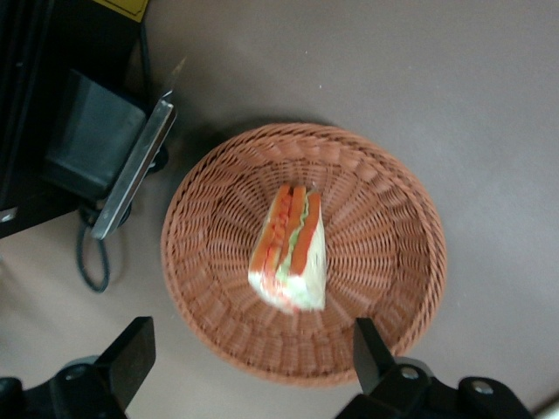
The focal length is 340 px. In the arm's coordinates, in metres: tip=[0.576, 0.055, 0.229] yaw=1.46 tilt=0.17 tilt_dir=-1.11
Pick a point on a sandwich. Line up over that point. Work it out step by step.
Sandwich: pixel (290, 249)
Going straight down, the gripper lands at: (289, 234)
Offset right in the image ≈ 0.003 m
Offset up in the image ≈ -0.009 m
Image right, in the arm's axes = (cos(yaw), sin(yaw)) = (cos(1.46), sin(1.46)) = (0.111, 0.994)
Image up, in the arm's axes = (-sin(yaw), cos(yaw)) = (-0.994, 0.111)
Move = offset right × image right + offset up × image up = 0.003 × (0.111, 0.994) + (-0.009) × (-0.994, 0.111) = (0.009, 0.002) m
Goal = tip + move = (0.576, 0.055) + (0.009, 0.002) = (0.585, 0.057) m
Length of the move = √(0.009² + 0.002²) = 0.009 m
Lined up to begin with (within 0.02 m)? 0.009 < 0.02, so yes
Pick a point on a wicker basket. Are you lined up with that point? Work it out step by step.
Wicker basket: pixel (397, 219)
Going straight down, the gripper lands at: (289, 234)
Offset right in the image ≈ 0.105 m
Offset up in the image ≈ -0.004 m
Image right, in the arm's axes = (cos(yaw), sin(yaw)) = (cos(1.46), sin(1.46)) = (0.111, 0.994)
Image up, in the arm's axes = (-sin(yaw), cos(yaw)) = (-0.994, 0.111)
Move = offset right × image right + offset up × image up = 0.105 × (0.111, 0.994) + (-0.004) × (-0.994, 0.111) = (0.016, 0.104) m
Goal = tip + move = (0.576, 0.055) + (0.016, 0.104) = (0.592, 0.159) m
Length of the move = √(0.016² + 0.104²) = 0.105 m
Lined up (within 0.02 m)? 0.105 ≥ 0.02, so no
